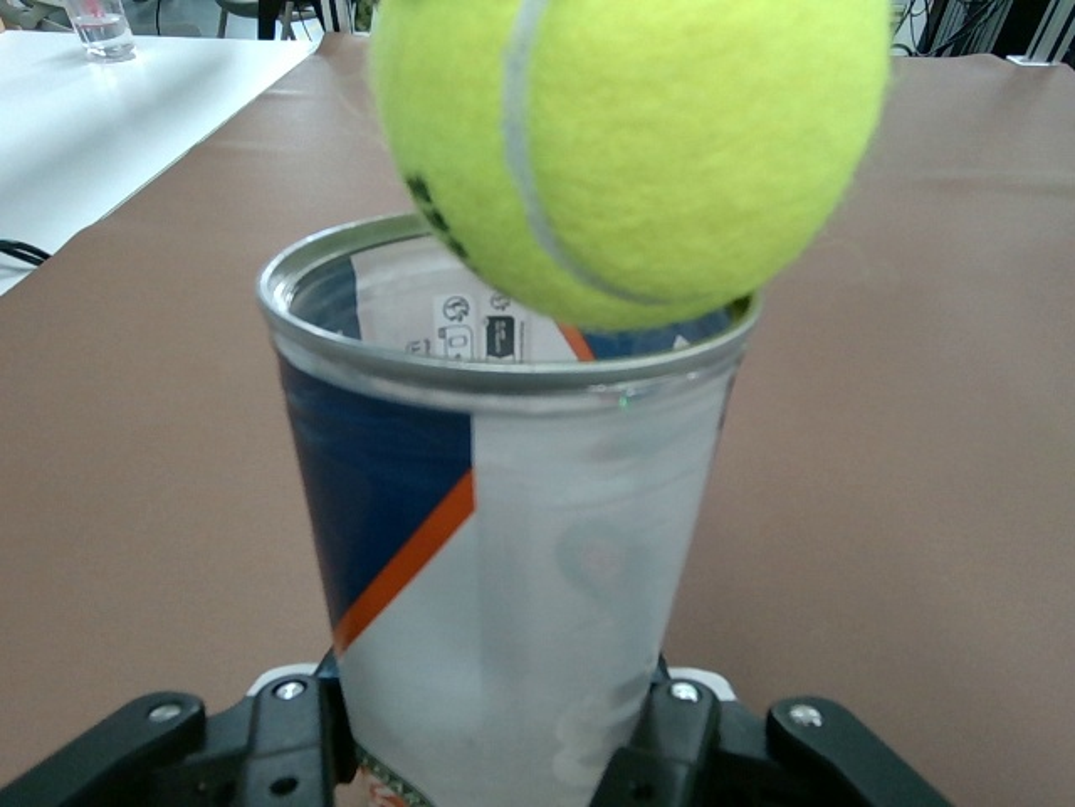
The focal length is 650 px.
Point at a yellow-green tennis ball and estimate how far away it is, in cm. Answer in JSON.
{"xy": [625, 160], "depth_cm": 6.6}
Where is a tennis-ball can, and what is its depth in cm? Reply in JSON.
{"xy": [506, 463], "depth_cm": 8.0}
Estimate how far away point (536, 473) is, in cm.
8.1
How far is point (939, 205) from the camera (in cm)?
62.8
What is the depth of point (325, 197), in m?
0.624
